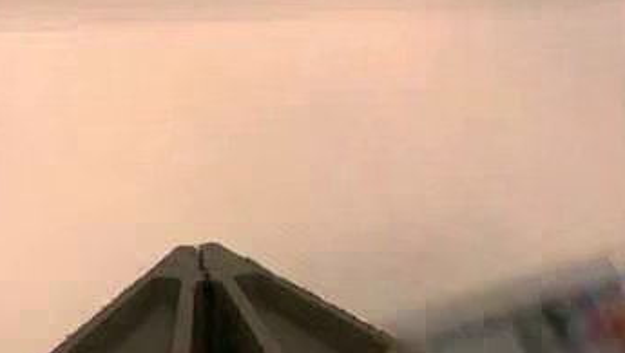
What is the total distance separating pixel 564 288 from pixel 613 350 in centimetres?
5.6

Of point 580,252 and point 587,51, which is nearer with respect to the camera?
point 580,252

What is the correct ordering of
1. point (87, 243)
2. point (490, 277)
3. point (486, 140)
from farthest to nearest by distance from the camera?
point (486, 140)
point (490, 277)
point (87, 243)

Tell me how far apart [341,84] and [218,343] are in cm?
58.9

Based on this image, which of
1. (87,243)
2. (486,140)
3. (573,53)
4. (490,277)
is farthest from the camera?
(573,53)

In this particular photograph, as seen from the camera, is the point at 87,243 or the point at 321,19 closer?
the point at 87,243

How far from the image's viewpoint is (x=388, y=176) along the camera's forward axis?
64.4cm

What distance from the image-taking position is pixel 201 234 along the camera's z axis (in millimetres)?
560

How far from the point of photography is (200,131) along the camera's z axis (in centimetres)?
62.1

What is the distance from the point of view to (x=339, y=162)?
63.9cm

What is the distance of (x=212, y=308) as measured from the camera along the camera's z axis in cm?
11.9

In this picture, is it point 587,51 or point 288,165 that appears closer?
point 288,165

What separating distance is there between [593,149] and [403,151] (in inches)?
6.78

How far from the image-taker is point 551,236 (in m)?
0.647

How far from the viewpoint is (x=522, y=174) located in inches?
26.92

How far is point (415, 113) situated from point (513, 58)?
0.140 meters

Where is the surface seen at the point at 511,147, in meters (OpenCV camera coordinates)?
(0.161, -0.025, 0.702)

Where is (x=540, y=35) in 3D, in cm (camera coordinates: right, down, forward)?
(21.5, -13.8, 81.5)

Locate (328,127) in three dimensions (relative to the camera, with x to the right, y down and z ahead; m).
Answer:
(0.010, -0.041, 0.662)

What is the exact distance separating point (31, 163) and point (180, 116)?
0.128 metres

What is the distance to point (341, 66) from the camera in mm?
715

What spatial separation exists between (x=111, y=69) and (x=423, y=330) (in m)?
0.318

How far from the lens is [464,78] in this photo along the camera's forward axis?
0.746 metres
